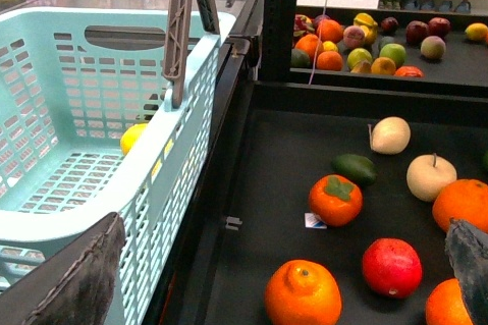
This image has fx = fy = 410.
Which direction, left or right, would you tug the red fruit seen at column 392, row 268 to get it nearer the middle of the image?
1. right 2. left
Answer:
2
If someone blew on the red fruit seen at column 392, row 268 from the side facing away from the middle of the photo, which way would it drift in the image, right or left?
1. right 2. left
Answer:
2
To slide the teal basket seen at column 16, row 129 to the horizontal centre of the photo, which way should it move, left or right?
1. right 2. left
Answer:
1
